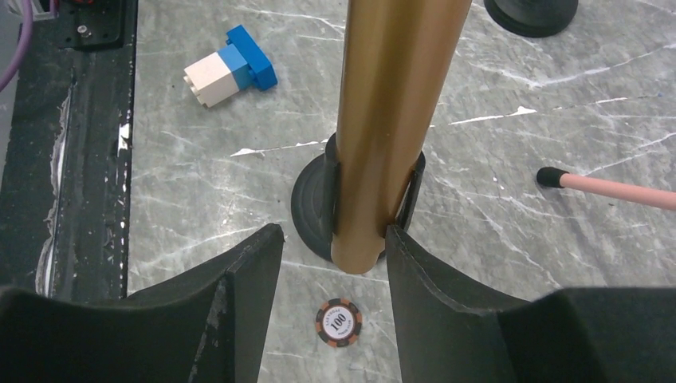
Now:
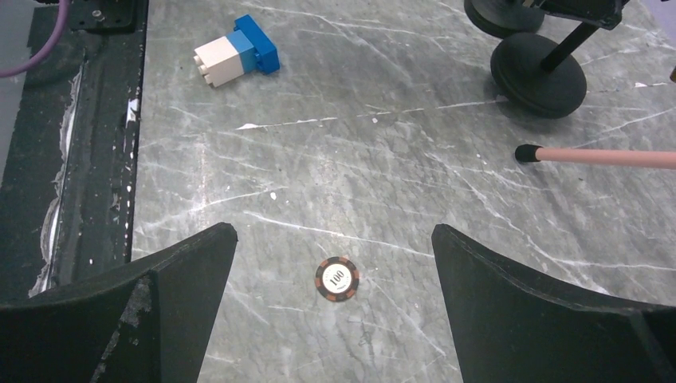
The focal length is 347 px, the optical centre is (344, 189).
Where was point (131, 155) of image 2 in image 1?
[123, 187]
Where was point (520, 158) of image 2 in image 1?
[542, 182]
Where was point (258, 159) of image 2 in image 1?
[255, 190]
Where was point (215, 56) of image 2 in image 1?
[207, 76]
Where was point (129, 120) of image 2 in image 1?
[121, 147]
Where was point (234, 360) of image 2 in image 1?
out of view
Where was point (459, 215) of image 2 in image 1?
[472, 250]
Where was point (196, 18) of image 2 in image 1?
[188, 28]
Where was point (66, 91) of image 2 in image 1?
[55, 118]
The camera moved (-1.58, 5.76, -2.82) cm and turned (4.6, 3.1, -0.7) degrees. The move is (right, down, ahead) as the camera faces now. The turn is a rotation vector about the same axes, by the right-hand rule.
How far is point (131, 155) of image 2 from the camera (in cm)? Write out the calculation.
In image 1: (123, 187)
Lens distortion: small
With the camera's turn undone = (123, 187) rotated by (-4.6, -3.1, 0.7) degrees = (95, 212)
Parallax in y = 212 - 155 = 57 px
Pixels from centre = 212 - 189 = 23 px
Depth = (focal length · move down - pixels from centre · move ahead) / parallax = (347 · 5.76 - 23 · (-2.82)) / 57 = (1998.72 - (-64.86)) / 57 = 2063.58 / 57 = 36.2 cm
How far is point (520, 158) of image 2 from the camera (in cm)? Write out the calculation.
In image 1: (542, 182)
Lens distortion: small
With the camera's turn undone = (542, 182) rotated by (-4.6, -3.1, 0.7) degrees = (518, 212)
Parallax in y = 212 - 158 = 54 px
Pixels from centre = 212 - 189 = 23 px
Depth = (focal length · move down - pixels from centre · move ahead) / parallax = (347 · 5.76 - 23 · (-2.82)) / 54 = (1998.72 - (-64.86)) / 54 = 2063.58 / 54 = 38.2 cm
